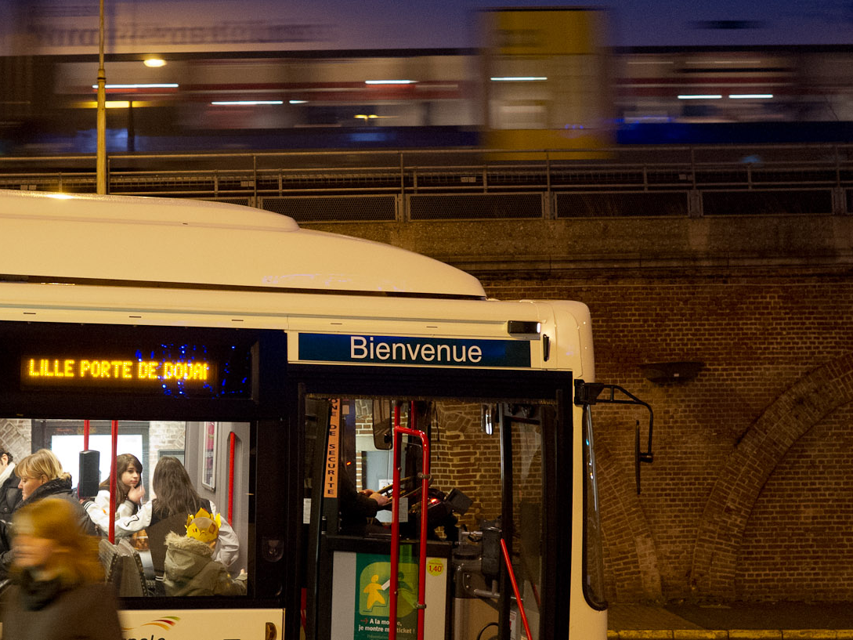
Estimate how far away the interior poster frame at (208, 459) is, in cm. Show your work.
Edges: (209, 421), (208, 488)
Real size ≈ 32.8 cm
Size in the image = sqrt((209 - 208)^2 + (488 - 421)^2) = 67 px
Focal length ≈ 1030 px
Depth = focal length * real size / size in the image = 1030 * 32.8 / 67 = 504.2 cm
